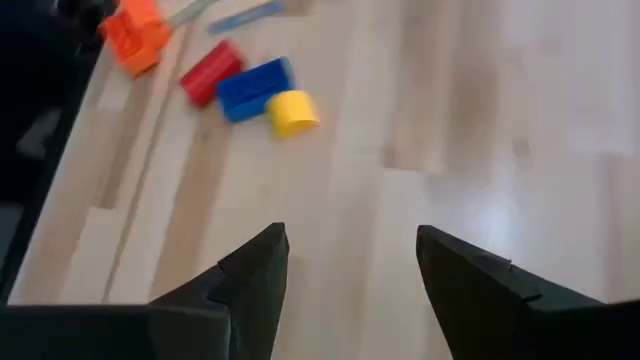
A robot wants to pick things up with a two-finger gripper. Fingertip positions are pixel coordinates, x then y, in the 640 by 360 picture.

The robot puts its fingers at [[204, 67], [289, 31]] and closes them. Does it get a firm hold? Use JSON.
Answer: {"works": false, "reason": "slips"}

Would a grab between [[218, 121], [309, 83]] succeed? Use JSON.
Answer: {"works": true}

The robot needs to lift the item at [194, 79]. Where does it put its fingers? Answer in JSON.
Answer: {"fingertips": [[243, 139], [266, 57]]}

